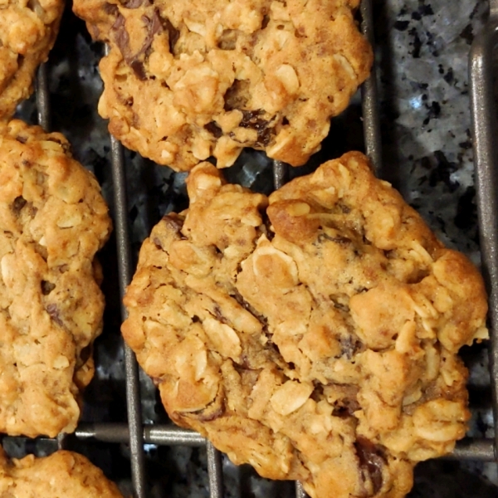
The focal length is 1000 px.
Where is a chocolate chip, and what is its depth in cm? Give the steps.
Location: (370, 462)
Opposite edges: (363, 437), (378, 491)
Apparent size = √((378 - 363)² + (491 - 437)²) = 56 px
Real size ≈ 1.1 cm
Depth = focal length × real size / apparent size = 1000 × 1.1 / 56 = 19.6 cm
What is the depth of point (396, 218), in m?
0.197
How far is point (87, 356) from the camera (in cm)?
22.7
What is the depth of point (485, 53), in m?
0.191
